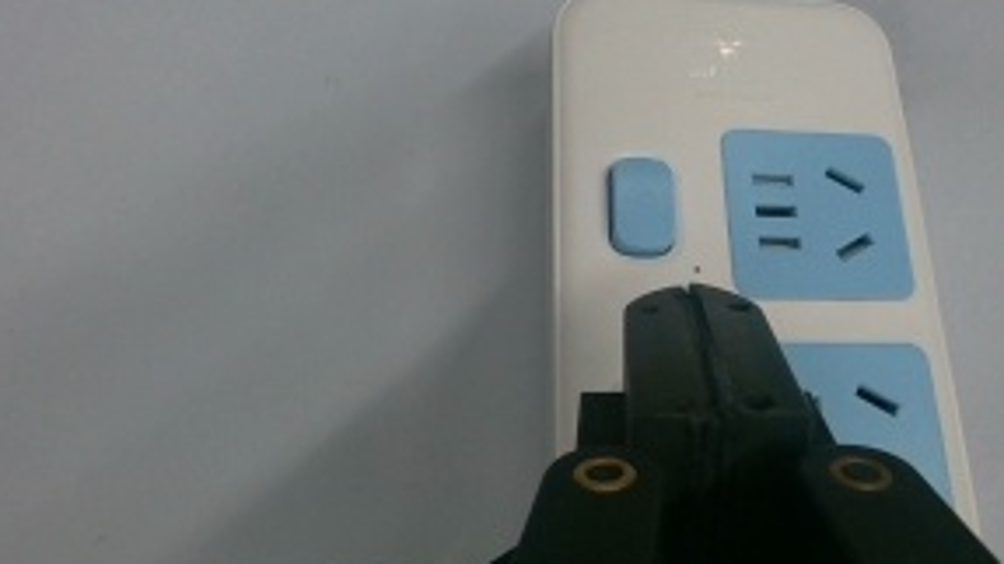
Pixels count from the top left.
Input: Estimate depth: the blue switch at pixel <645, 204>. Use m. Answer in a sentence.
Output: From the lens, the blue switch at pixel <645, 204> is about 0.136 meters away.
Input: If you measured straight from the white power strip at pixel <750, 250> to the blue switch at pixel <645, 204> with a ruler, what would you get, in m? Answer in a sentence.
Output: The white power strip at pixel <750, 250> and the blue switch at pixel <645, 204> sit about 0.021 meters from each other.
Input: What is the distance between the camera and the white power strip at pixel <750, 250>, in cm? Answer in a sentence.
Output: From the lens, the white power strip at pixel <750, 250> is about 13.7 centimeters away.
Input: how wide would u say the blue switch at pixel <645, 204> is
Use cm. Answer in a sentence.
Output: Width-wise, the blue switch at pixel <645, 204> comes in at 1.1 centimeters.
